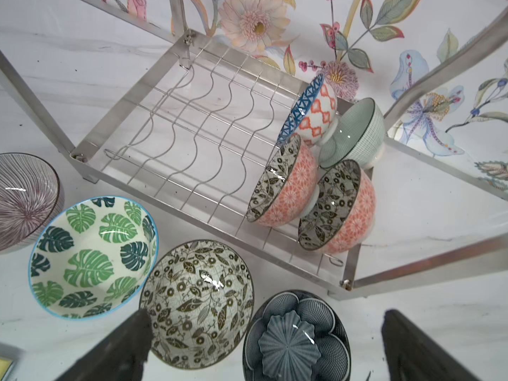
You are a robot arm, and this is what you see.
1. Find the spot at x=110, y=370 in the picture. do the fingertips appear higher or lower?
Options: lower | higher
higher
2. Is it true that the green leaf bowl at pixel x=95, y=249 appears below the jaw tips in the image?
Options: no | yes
no
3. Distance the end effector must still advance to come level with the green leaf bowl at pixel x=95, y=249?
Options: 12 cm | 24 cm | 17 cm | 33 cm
17 cm
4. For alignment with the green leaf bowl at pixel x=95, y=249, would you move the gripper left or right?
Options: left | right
left
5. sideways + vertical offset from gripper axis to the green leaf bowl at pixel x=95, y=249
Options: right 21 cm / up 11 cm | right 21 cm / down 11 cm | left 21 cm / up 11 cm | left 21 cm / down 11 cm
left 21 cm / down 11 cm
